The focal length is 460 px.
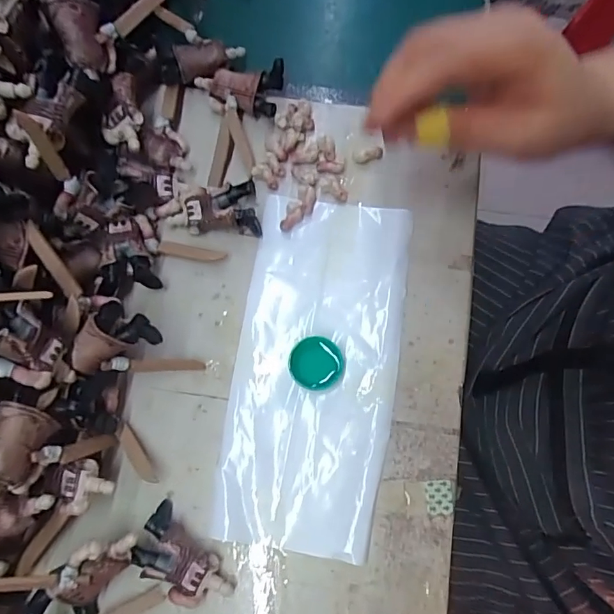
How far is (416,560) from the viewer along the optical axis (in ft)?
0.843

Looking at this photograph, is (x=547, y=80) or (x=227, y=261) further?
(x=227, y=261)

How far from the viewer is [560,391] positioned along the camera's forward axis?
34.5 cm

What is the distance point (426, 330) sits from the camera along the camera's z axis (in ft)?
0.940

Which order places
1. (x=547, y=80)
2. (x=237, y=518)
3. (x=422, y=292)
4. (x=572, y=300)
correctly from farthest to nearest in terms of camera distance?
(x=572, y=300)
(x=422, y=292)
(x=237, y=518)
(x=547, y=80)

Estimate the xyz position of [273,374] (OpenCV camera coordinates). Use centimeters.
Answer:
(-2.1, 4.2, 28.4)

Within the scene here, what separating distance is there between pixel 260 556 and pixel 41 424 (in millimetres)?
138

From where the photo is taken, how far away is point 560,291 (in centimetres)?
40.6

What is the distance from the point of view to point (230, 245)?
0.998ft

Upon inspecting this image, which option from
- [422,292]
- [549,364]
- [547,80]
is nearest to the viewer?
[547,80]

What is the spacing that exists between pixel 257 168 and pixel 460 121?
0.134m

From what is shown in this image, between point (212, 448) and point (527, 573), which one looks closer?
point (212, 448)

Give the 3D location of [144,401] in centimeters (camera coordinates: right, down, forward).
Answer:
(-10.0, 5.8, 28.3)

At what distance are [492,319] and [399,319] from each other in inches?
7.79

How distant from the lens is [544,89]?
22.5 centimetres

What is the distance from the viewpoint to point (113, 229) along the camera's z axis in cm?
28.9

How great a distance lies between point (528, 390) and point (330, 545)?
21.1 cm

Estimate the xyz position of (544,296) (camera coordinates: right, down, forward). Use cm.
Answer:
(21.4, -0.9, 41.2)

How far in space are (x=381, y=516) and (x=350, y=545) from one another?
2.4 centimetres

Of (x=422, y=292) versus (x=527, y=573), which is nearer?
(x=422, y=292)

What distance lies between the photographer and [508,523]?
38.0 centimetres

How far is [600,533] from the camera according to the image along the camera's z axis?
30.6 cm

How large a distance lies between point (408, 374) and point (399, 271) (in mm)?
65
